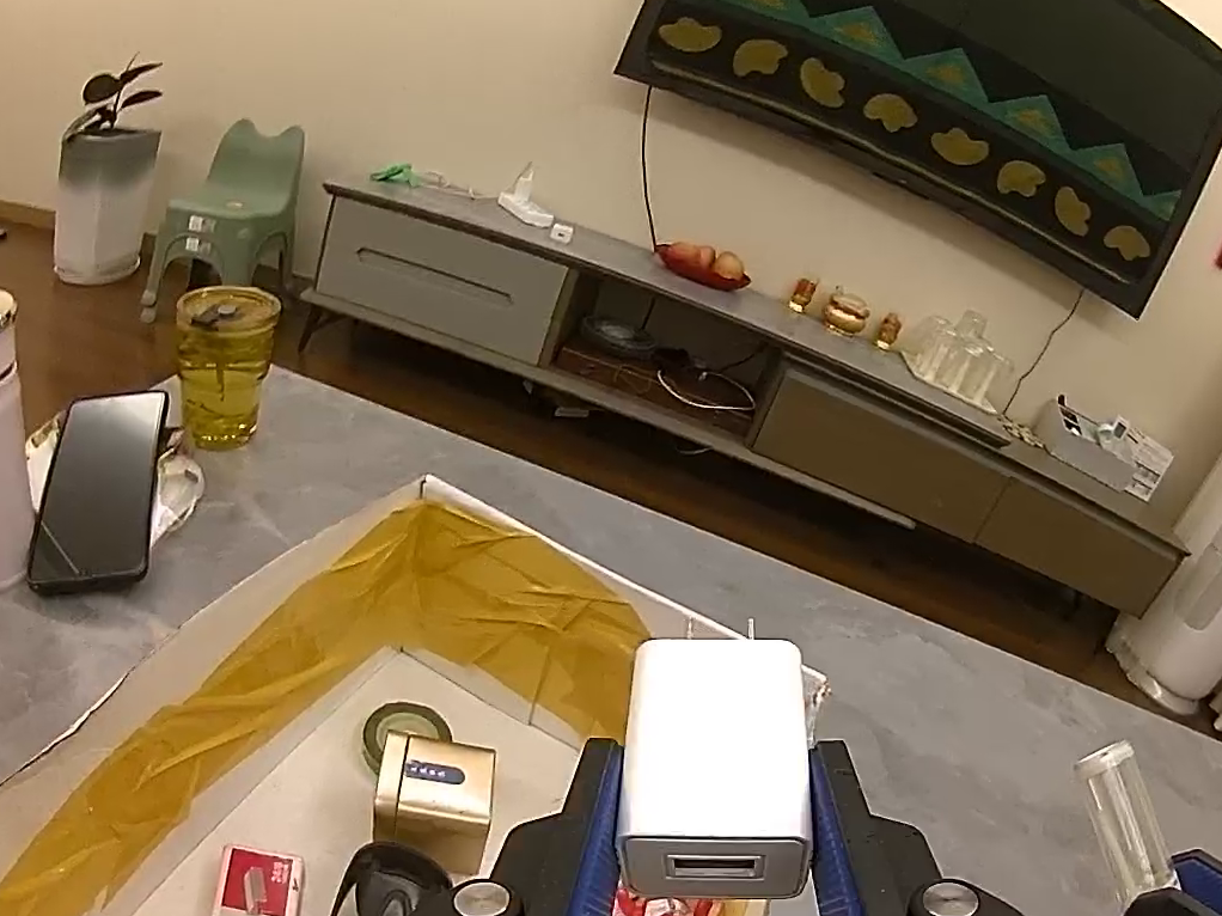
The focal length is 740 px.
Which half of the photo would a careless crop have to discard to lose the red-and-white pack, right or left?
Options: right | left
left
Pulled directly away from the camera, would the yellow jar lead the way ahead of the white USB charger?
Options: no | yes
yes
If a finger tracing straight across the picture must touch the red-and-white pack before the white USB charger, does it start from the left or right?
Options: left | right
left
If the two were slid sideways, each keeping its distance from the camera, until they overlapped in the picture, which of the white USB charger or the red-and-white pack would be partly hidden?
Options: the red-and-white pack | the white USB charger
the red-and-white pack
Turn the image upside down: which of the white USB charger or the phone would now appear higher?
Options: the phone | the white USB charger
the white USB charger
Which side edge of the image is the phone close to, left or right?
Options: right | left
left
